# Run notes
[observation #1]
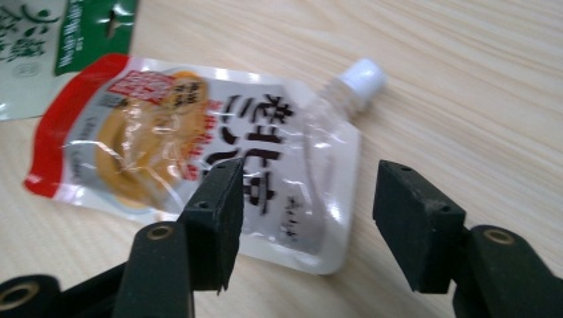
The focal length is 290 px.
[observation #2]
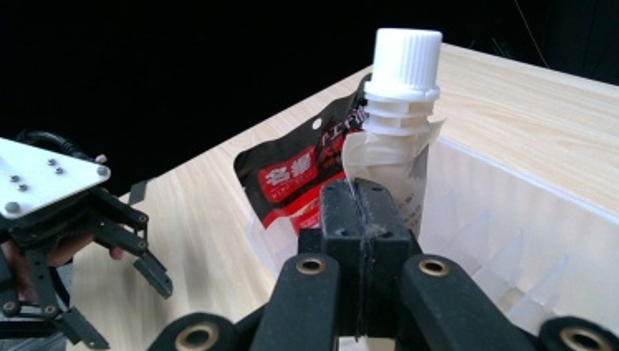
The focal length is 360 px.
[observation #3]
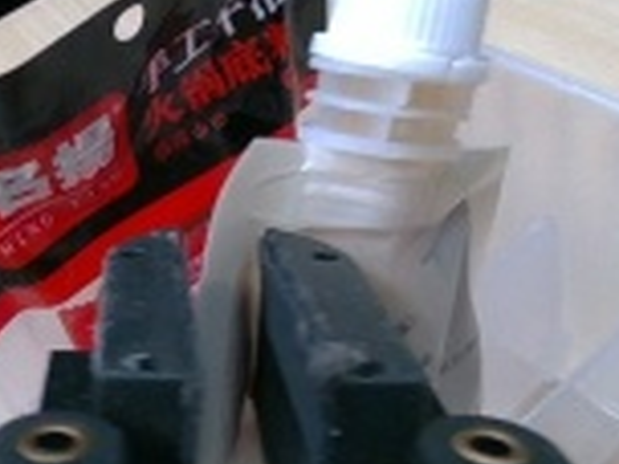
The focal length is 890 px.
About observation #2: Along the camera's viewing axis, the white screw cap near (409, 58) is 9.3 centimeters out.
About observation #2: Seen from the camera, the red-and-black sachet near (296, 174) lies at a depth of 24.2 centimeters.
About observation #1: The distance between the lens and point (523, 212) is 12.2 centimeters.
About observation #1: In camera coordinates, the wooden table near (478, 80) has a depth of 14.8 centimeters.
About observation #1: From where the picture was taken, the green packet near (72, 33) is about 19.1 centimeters away.
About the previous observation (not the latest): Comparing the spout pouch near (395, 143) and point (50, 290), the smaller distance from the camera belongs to the spout pouch near (395, 143).
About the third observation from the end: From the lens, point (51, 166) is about 14.5 centimeters away.
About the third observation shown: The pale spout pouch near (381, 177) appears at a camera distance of 11.9 centimeters.
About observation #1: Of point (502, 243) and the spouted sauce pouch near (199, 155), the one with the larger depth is the spouted sauce pouch near (199, 155).
